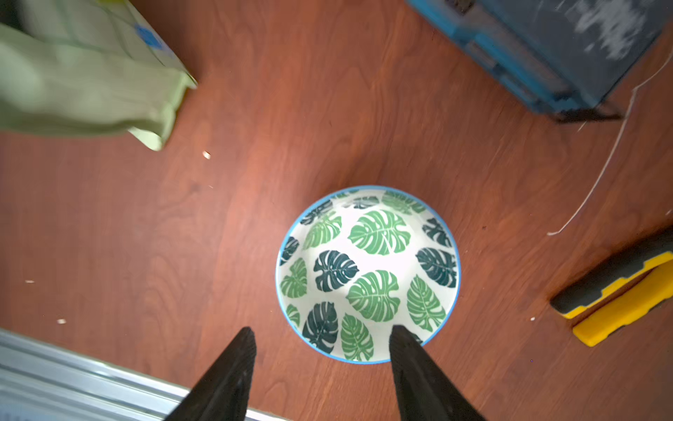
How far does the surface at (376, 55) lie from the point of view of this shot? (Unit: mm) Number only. 179
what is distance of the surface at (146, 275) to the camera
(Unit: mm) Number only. 227
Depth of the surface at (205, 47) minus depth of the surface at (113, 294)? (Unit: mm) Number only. -52
